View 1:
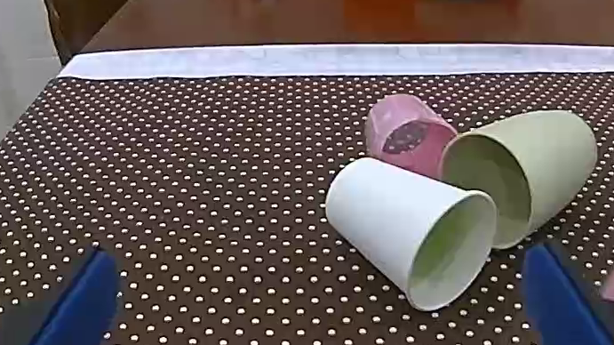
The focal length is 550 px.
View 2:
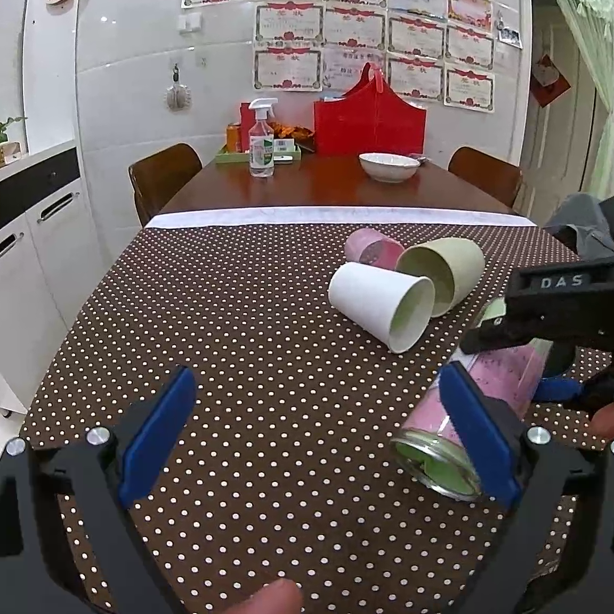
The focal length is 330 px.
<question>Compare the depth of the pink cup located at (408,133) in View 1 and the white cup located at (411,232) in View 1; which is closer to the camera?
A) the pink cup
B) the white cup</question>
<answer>B</answer>
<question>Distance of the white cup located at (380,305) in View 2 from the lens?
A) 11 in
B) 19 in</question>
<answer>A</answer>
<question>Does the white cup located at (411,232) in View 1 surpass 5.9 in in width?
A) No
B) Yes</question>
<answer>A</answer>
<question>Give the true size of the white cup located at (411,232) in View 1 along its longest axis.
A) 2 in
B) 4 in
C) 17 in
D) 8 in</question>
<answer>B</answer>
